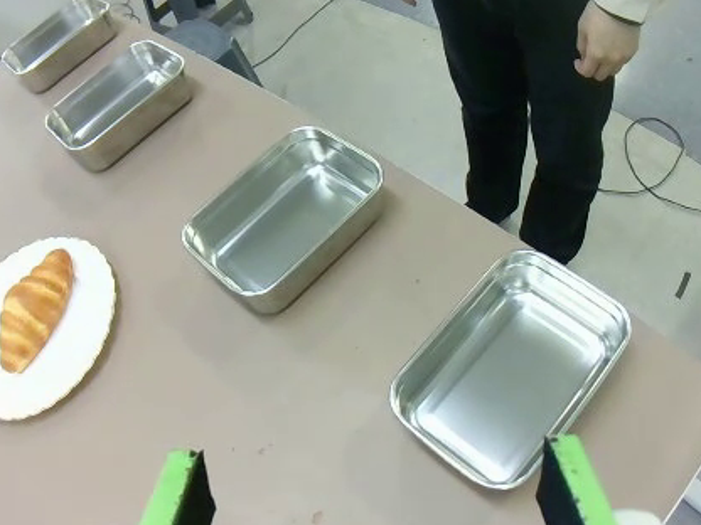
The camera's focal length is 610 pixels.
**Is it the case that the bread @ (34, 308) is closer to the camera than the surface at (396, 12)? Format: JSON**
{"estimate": true}

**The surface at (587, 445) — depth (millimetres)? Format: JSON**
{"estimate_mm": 457}

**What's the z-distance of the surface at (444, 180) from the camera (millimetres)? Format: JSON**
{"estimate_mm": 1781}

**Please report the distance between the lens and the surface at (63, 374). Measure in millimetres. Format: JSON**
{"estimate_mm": 564}

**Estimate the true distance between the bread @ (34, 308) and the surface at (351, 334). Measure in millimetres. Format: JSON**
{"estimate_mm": 334}

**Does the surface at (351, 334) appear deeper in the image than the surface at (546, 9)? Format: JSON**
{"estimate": false}

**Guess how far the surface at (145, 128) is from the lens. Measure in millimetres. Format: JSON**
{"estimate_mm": 730}

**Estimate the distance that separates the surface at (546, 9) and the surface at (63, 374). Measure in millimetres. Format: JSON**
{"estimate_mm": 801}

